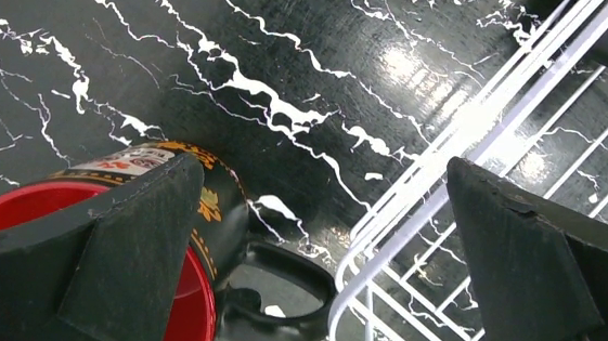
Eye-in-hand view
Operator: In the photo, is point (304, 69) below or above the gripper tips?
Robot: Above.
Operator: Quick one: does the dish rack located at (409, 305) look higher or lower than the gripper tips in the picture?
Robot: Lower.
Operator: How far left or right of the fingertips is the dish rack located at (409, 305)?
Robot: 53 millimetres right.
